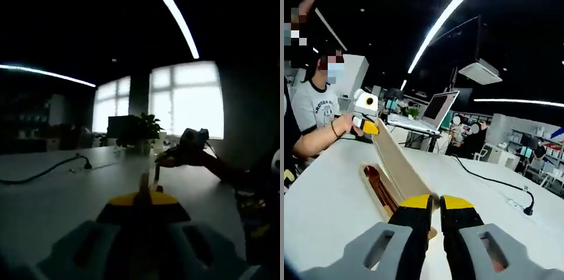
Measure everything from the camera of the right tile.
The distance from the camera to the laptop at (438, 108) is 28.1 in.
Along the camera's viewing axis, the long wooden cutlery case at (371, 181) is 9.8 in out.
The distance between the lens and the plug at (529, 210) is 8.9 in.
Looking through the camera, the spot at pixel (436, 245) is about 5.4 in away.
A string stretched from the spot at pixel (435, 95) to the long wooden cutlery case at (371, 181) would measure 30.9 in.
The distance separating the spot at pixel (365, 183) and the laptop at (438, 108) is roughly 23.3 in.
